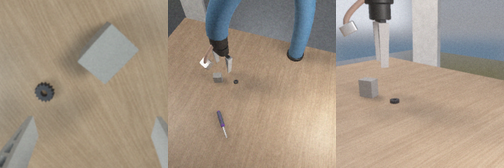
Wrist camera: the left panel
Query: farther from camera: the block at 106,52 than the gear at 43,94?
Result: No
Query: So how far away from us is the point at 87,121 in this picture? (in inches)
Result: 7.9
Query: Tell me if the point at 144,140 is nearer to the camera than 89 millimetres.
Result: No
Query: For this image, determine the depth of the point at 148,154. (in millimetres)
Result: 225
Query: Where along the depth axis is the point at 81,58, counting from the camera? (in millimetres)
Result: 119
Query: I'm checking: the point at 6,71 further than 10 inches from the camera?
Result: No
